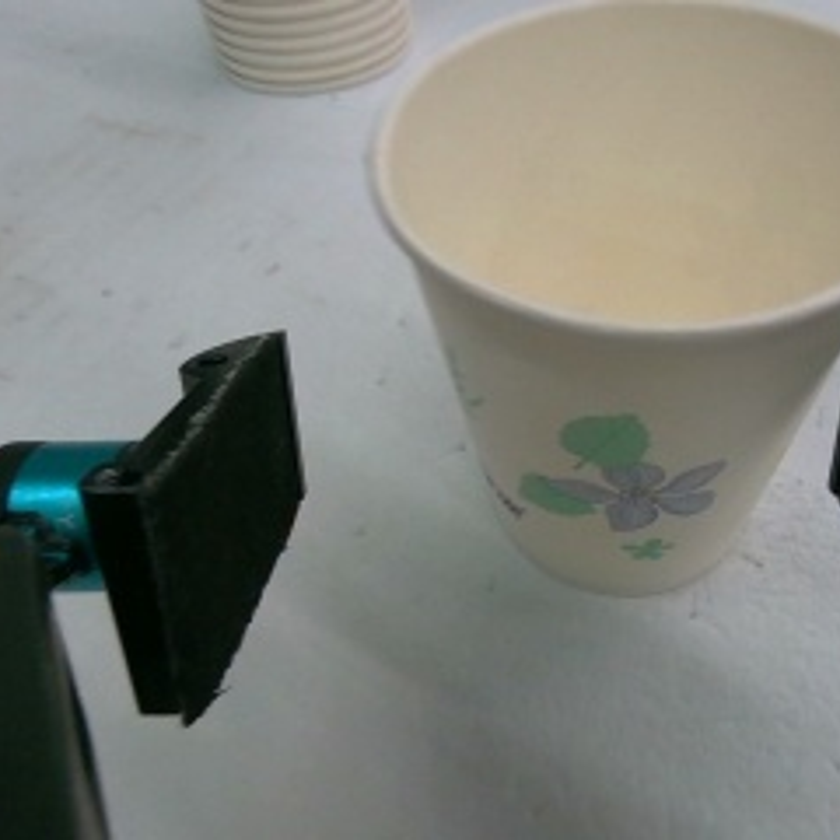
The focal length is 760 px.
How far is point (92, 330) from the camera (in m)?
0.193
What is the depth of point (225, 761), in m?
0.127
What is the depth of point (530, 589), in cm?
14.4
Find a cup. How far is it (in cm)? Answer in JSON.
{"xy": [659, 166], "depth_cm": 12.7}
